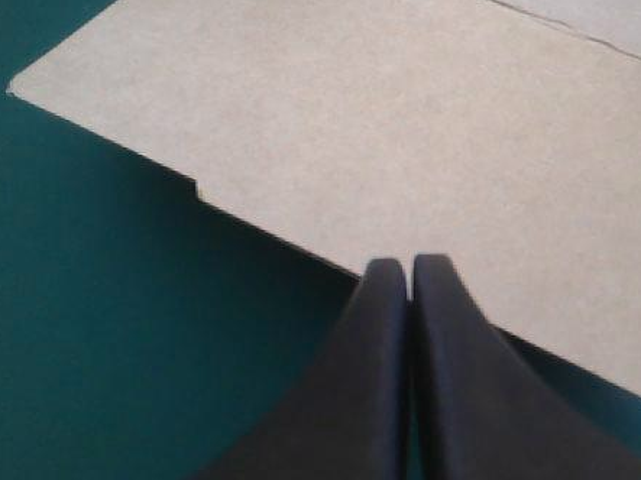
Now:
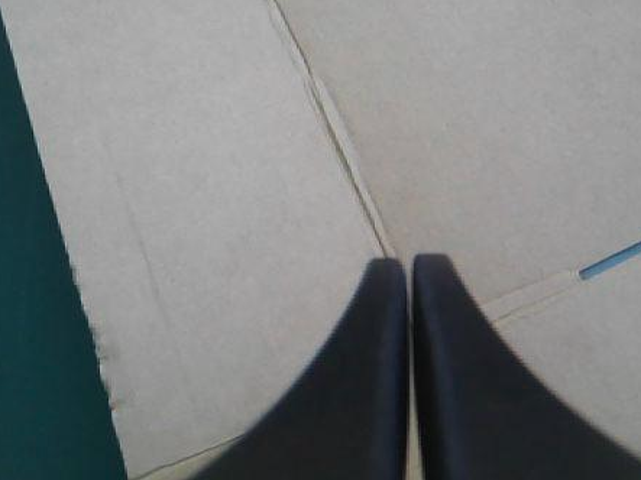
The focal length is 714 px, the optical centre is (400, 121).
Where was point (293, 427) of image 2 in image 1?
on the gripper
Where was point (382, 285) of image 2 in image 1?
on the gripper
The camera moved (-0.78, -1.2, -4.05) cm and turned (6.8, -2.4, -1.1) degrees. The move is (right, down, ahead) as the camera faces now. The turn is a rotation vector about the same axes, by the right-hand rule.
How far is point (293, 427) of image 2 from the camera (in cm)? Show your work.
In image 1: it moves with the camera, so can't triangulate
Estimated depth ≈ 7.1 cm
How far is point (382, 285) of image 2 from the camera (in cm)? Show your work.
In image 1: it moves with the camera, so can't triangulate
Estimated depth ≈ 10.4 cm
